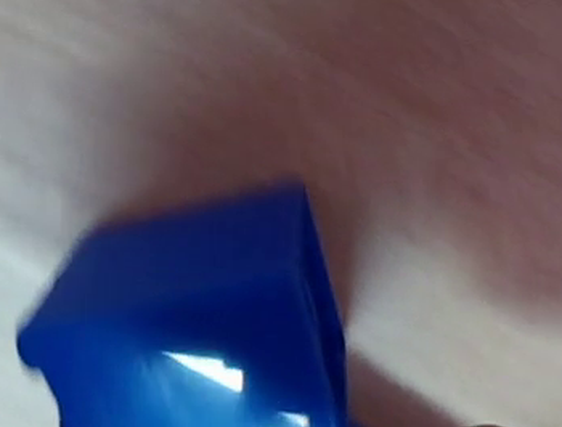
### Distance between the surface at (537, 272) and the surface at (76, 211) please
They're about 8.0 cm apart.

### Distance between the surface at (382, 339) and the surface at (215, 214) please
They're about 3.9 cm apart.

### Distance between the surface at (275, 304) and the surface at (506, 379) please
They're about 6.4 cm apart.

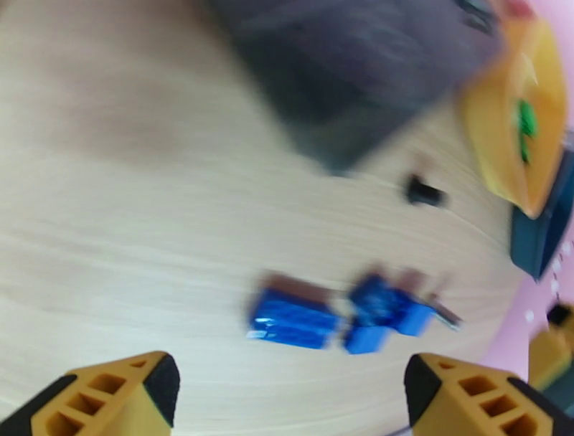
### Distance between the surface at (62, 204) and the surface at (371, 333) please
They're about 25.2 cm apart.

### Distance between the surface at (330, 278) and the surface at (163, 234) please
They're about 12.4 cm apart.

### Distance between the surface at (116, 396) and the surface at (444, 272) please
They're about 31.6 cm apart.

